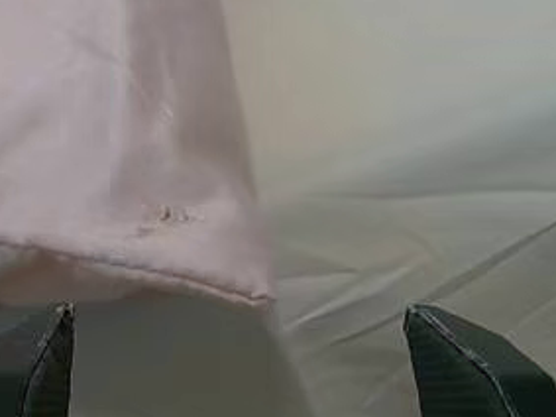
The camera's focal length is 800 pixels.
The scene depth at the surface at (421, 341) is 11 centimetres.
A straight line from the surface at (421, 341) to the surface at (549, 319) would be 21 centimetres long.
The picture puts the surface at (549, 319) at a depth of 30 centimetres.
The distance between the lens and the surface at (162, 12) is 22 centimetres.
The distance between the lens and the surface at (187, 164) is 20 centimetres.
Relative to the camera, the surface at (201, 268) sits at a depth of 19 centimetres.
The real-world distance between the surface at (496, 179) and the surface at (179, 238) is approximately 13 centimetres.
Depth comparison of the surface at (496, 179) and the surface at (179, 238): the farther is the surface at (496, 179).
